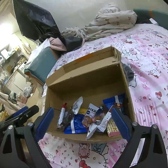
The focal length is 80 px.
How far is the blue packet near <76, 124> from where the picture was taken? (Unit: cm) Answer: 23.7 cm
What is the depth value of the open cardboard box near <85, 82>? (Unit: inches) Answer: 11.2 in
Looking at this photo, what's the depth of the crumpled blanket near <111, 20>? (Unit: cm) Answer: 62.7 cm
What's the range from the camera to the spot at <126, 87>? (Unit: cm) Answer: 17.0 cm
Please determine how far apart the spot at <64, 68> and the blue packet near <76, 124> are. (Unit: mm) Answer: 322 mm
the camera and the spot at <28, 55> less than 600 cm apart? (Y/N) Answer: Y
